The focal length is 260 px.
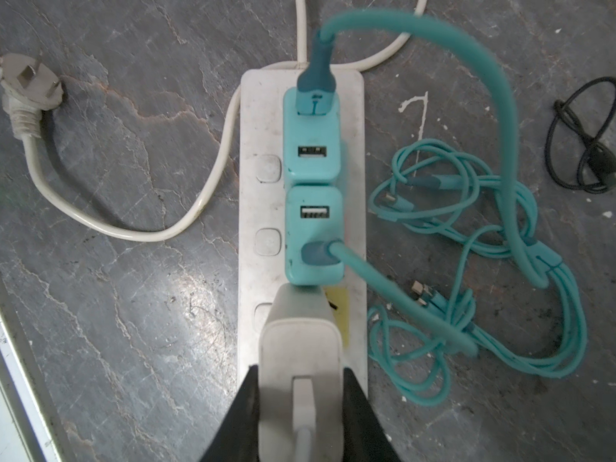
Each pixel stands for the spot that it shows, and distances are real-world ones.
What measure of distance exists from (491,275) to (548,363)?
0.206ft

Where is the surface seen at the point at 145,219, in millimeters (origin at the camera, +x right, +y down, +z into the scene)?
(-118, -8, 185)

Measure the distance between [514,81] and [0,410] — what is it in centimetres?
43.0

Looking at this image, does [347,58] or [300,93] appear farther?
[347,58]

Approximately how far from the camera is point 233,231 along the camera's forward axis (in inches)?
7.31

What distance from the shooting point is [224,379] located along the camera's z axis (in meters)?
0.180

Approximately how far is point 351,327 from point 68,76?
0.264 m

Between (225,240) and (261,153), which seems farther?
(225,240)

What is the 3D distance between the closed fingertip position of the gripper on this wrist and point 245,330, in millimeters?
68

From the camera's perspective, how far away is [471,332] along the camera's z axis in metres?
0.175

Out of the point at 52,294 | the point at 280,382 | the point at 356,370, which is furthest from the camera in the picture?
the point at 52,294

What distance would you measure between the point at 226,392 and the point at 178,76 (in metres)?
0.218

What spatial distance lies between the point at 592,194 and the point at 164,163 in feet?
1.030

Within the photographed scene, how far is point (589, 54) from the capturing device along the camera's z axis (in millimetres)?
197

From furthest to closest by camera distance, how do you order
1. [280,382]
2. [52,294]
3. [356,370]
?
[52,294] > [356,370] > [280,382]

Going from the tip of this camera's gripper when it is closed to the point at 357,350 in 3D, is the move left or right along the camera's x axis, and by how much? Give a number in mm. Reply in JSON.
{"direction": "right", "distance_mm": 31}

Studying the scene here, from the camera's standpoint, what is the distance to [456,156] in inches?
7.23

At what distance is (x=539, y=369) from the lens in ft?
0.575

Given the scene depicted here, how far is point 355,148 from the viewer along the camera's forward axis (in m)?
0.161

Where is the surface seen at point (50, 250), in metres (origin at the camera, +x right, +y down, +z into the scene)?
(-0.185, 0.013, 0.183)

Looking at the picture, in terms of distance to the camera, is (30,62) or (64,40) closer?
(30,62)

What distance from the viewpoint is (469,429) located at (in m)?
0.181

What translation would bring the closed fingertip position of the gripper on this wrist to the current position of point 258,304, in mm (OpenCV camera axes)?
(-27, -9, 59)

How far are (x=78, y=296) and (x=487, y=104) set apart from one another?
325 millimetres

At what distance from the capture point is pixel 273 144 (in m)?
0.159

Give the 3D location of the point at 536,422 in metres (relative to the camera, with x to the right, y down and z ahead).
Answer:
(0.159, 0.125, 0.182)

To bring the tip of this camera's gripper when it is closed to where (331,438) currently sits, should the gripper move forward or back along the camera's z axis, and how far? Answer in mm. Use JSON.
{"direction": "back", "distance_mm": 17}
